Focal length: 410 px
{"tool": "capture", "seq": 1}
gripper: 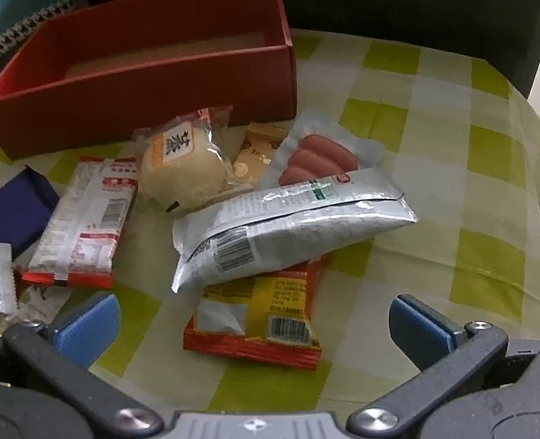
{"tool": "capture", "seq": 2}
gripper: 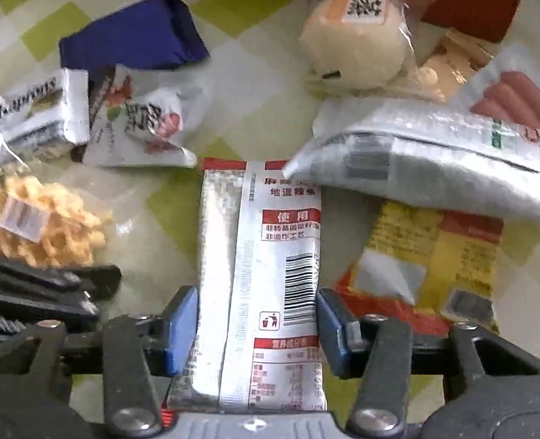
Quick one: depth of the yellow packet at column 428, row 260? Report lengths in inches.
around 6.5 in

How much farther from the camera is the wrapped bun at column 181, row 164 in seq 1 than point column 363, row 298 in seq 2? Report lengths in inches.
3.5 in

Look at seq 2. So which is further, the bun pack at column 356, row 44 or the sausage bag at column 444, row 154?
the bun pack

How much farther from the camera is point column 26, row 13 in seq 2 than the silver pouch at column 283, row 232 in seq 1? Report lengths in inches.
3.2 in

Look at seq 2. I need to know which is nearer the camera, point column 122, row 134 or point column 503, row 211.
point column 503, row 211

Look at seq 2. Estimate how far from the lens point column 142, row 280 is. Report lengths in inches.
around 7.8 in

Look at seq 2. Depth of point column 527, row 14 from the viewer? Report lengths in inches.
around 9.6 in

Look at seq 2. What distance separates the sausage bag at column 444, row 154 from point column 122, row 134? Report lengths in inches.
around 6.8 in

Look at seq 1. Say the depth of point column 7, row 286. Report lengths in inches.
around 9.7 in

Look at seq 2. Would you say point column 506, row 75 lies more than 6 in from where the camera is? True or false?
true

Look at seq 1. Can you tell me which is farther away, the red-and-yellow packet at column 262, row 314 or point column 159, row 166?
point column 159, row 166

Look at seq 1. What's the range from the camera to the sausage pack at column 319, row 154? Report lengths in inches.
around 11.3 in

